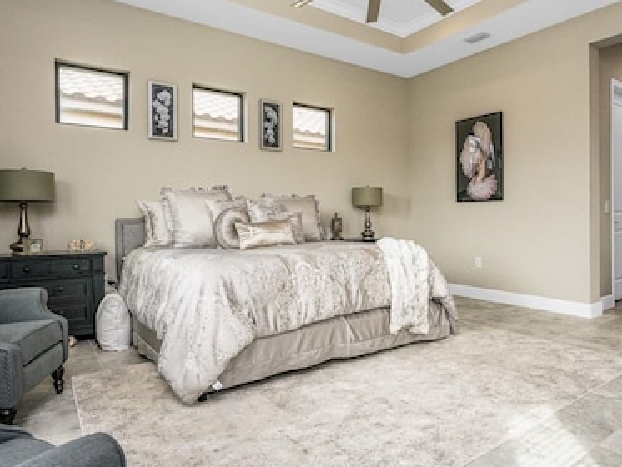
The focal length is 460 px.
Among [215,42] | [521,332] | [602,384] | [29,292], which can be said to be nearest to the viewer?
[602,384]

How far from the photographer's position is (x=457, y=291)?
18.8ft

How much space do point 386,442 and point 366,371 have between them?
98 centimetres

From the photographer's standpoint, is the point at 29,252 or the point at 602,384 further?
the point at 29,252

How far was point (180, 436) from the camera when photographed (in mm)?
2346

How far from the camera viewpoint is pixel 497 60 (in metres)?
5.01

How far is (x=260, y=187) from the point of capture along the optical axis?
531 cm

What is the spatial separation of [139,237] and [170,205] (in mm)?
522

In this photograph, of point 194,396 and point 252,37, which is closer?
point 194,396

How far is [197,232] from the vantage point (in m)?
4.17

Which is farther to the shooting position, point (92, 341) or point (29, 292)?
point (92, 341)

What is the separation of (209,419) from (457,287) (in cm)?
401

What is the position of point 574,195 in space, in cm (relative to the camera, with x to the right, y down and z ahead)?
(268, -38, 426)

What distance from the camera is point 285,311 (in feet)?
9.83

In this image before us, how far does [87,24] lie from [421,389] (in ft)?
13.8

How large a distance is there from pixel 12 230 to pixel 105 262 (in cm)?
70

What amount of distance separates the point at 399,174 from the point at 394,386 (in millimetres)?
4086

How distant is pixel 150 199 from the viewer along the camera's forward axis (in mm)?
4757

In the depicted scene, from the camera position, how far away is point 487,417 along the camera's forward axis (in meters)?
2.24

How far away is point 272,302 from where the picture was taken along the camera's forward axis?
2956 millimetres

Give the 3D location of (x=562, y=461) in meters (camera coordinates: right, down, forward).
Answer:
(1.05, 0.94, 1.78)

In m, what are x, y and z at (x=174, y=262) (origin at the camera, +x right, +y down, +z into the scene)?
(-0.86, 0.18, 3.26)

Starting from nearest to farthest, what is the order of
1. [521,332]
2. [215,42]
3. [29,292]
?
1. [29,292]
2. [521,332]
3. [215,42]
